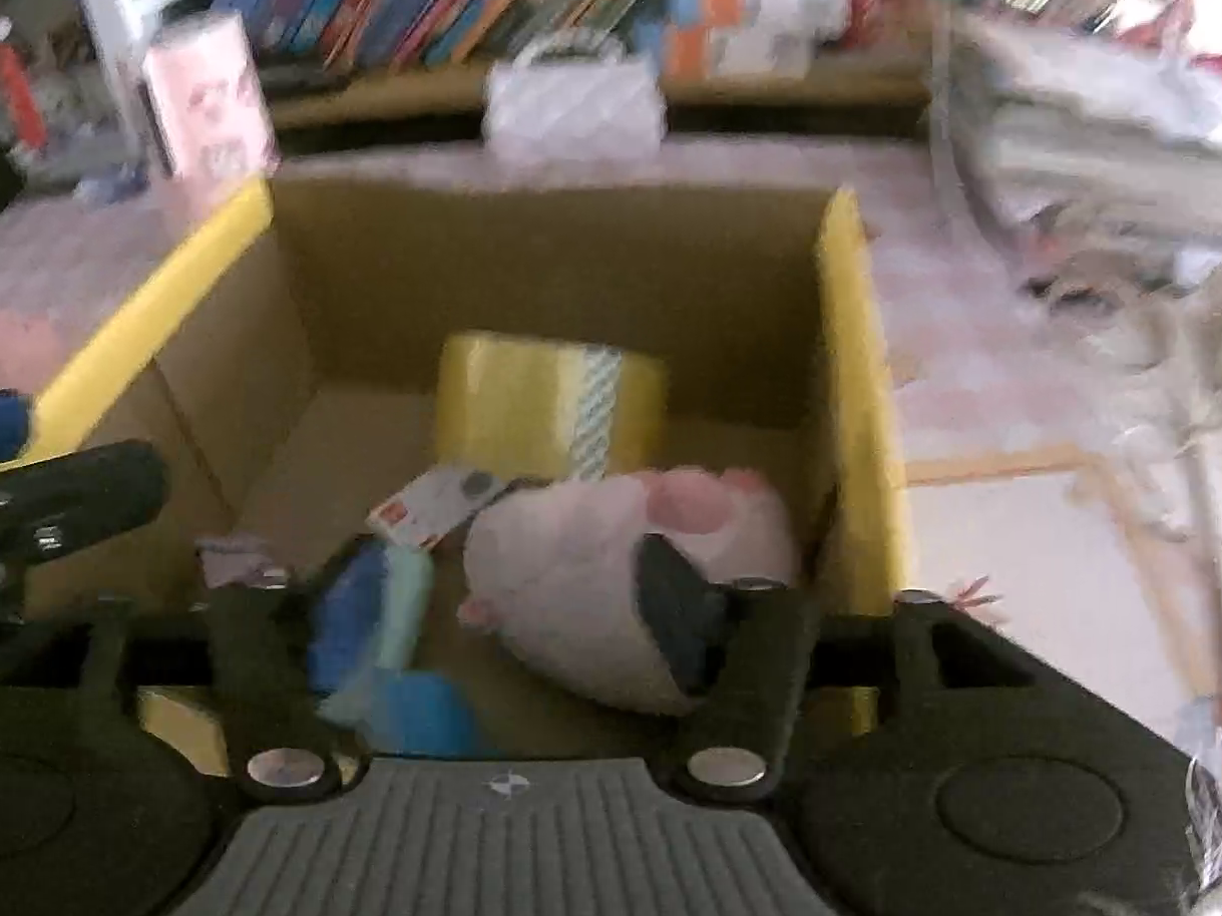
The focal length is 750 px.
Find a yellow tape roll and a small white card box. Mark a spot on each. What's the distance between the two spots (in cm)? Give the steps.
Yellow tape roll: at (547, 404), depth ≈ 23.9 cm
Small white card box: at (437, 504), depth ≈ 29.2 cm
Gap across the image ≈ 5.8 cm
Depth gap = 29.2 - 23.9 = 5.3 cm
Straight-line distance = sqrt(gap across the image^2 + depth gap^2) = sqrt(5.8^2 + 5.3^2) = 7.9 cm
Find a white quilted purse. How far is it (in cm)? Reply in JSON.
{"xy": [577, 103], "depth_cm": 51.2}
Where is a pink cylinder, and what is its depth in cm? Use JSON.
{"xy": [212, 98], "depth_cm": 40.0}
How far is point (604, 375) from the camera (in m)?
0.238
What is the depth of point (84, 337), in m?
0.451
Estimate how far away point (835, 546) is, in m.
0.180
